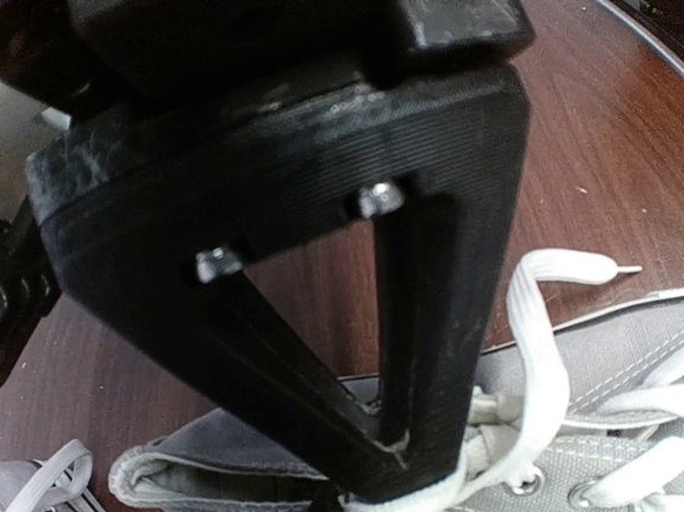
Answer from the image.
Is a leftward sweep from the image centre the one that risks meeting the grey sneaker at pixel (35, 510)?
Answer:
Yes.
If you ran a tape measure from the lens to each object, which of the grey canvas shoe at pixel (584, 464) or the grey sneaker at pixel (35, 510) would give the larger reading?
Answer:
The grey sneaker.
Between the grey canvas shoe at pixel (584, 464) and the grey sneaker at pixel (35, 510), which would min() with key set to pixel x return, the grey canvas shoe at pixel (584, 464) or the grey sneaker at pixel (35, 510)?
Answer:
The grey sneaker.
